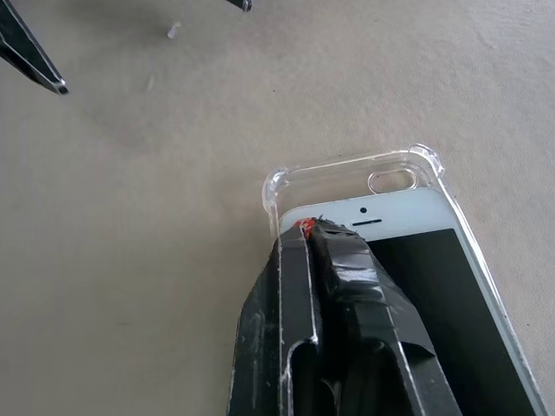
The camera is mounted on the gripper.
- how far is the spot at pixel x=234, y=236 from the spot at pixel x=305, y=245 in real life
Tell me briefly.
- They're about 4.3 cm apart.
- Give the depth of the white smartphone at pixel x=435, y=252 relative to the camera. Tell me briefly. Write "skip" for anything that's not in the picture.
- 10.2 cm from the camera.
